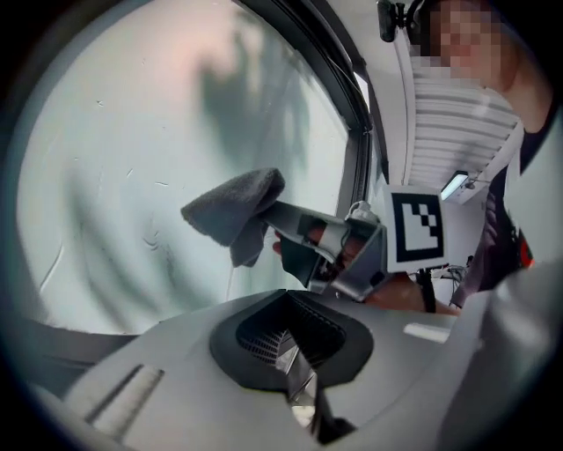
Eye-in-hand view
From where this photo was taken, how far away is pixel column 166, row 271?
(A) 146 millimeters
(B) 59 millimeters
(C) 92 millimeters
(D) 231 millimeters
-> (A)
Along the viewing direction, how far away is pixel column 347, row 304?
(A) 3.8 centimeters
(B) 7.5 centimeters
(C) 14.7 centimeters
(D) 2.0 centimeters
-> (B)
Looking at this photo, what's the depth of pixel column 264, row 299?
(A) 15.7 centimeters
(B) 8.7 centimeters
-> (B)
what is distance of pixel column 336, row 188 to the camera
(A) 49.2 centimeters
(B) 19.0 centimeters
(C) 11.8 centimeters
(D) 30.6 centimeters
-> (A)
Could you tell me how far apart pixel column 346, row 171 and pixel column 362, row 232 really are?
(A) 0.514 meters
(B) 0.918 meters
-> (A)
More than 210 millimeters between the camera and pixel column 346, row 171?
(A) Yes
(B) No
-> (A)
